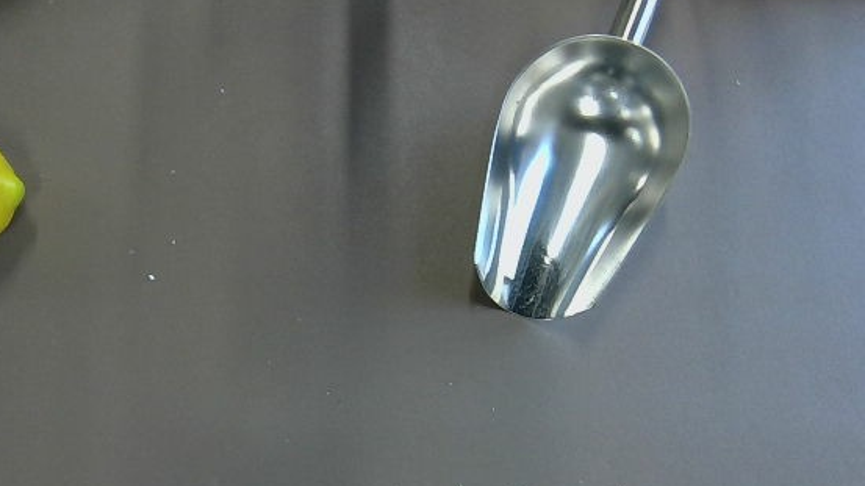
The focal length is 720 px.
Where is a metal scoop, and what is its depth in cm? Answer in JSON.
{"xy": [595, 114], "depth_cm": 38.7}
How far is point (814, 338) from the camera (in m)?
0.388
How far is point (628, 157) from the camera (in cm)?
38.2
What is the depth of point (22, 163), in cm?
42.2
